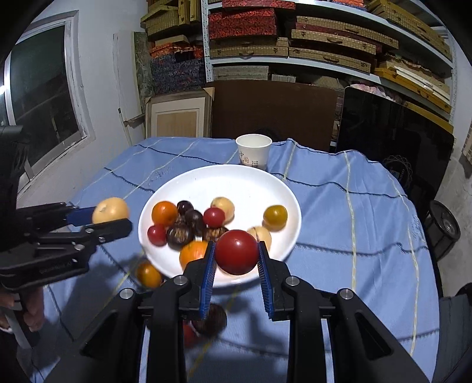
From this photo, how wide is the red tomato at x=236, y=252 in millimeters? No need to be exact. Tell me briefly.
Around 27 mm, I'd say.
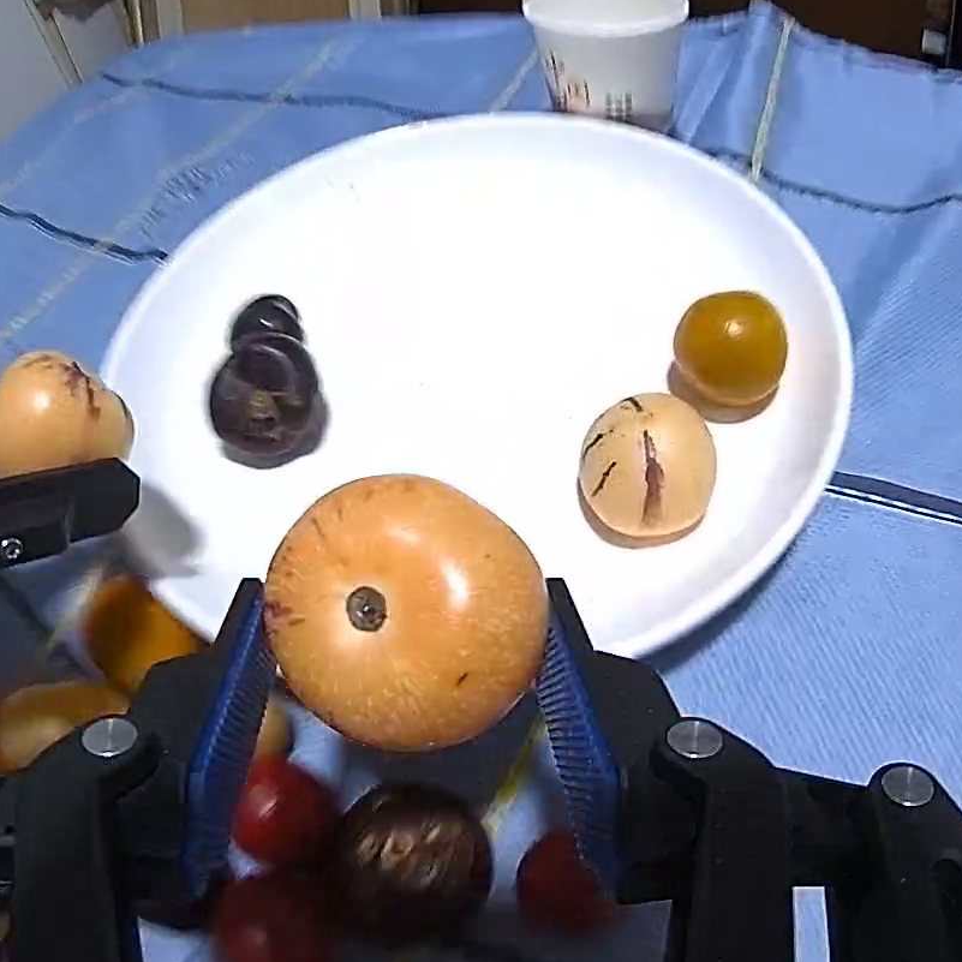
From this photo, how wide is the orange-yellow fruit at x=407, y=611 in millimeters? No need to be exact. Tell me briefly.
Around 41 mm, I'd say.
